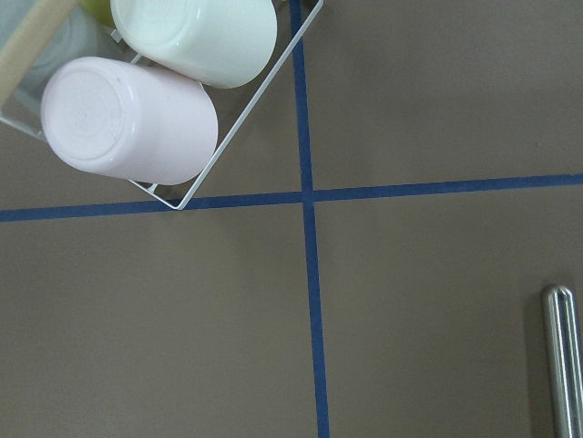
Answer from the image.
I want to know how far point (190, 122) is from the camera. Measure in inches. Format: JSON
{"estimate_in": 10.0}
need distance point (190, 122) to point (365, 364)
Measure in inches. Format: JSON
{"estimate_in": 9.8}
What's the camera's distance to point (48, 266)? Measure in inches. Format: JSON
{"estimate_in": 14.5}
For this image, is point (158, 231) less than 30 inches away from the camera? Format: JSON
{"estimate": true}
